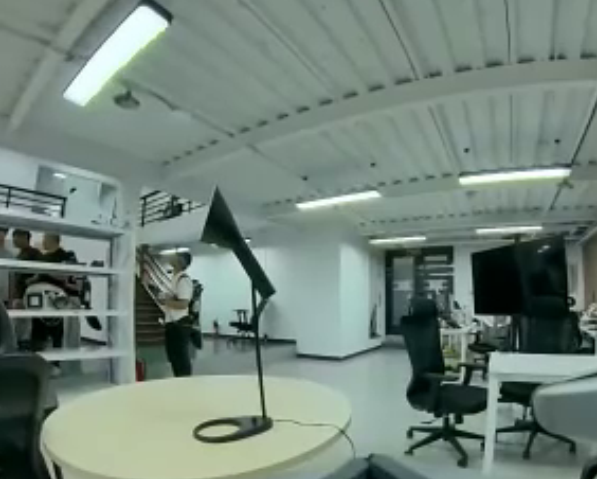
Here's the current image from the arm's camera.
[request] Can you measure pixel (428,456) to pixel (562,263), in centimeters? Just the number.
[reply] 192.4
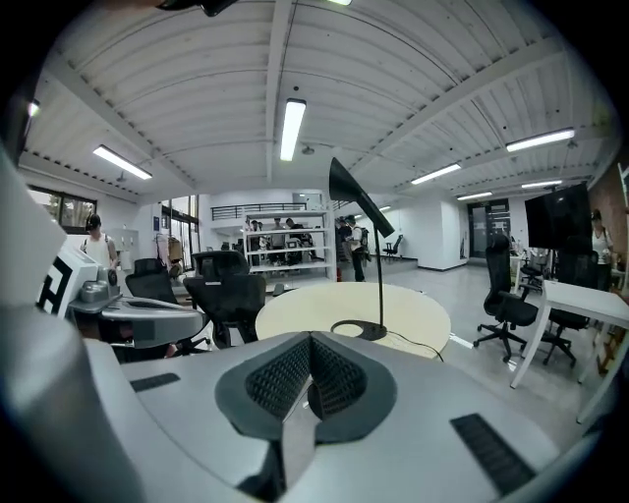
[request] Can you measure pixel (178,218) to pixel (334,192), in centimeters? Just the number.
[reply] 801.7
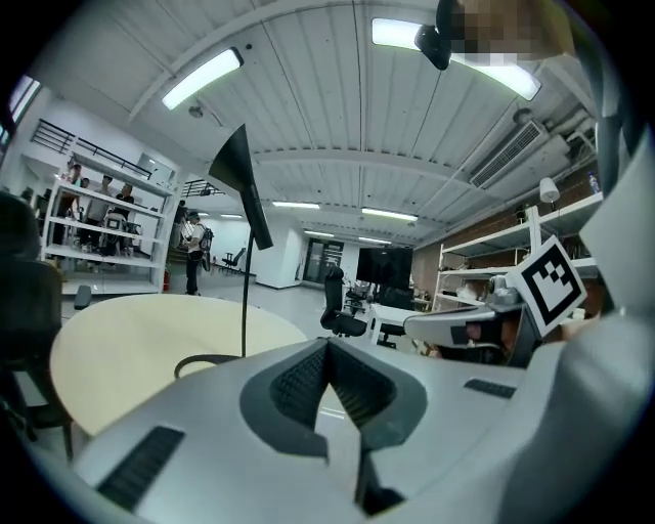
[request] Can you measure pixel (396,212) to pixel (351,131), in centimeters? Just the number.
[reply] 200.1
